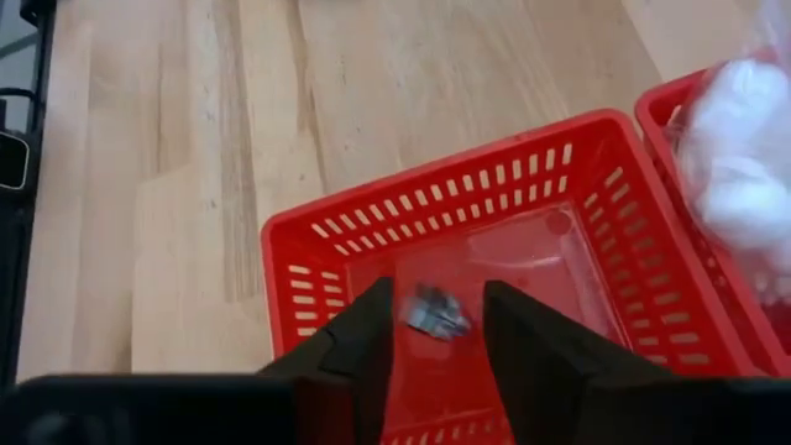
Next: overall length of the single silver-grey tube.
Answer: 1.3 inches.
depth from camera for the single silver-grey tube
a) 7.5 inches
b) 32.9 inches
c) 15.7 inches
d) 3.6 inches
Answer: a) 7.5 inches
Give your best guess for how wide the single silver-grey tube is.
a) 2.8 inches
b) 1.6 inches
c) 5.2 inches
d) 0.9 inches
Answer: d) 0.9 inches
